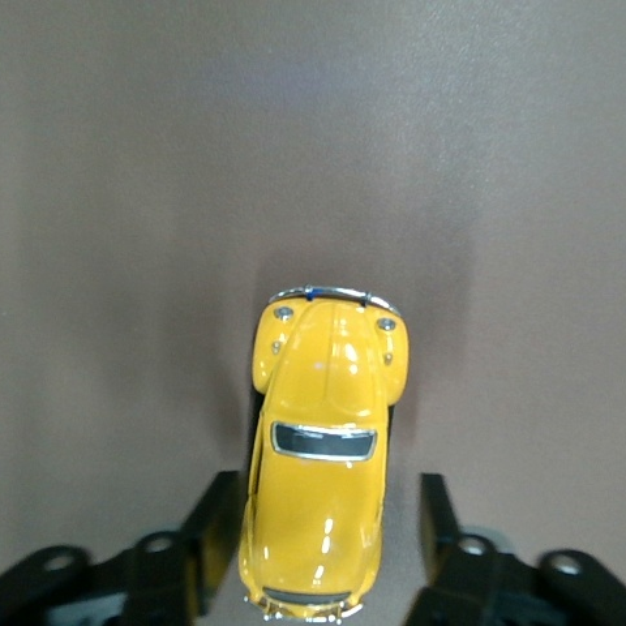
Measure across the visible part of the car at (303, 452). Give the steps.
Actual size ≈ 3.8 cm
Edge pixels: (254, 449), (386, 459)
Apparent size = √((386 - 254)² + (459 - 449)²) = 132 px
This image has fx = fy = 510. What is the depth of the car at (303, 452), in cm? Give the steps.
Depth = focal length · actual size / apparent size = 510 · 3.8 / 132 = 14.7 cm
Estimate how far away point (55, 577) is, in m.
0.102
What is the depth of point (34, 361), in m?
0.159
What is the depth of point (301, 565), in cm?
14.0
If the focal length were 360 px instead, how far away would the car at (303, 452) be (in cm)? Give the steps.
Depth = focal length · actual size / apparent size = 360 · 3.8 / 132 = 10.4 cm
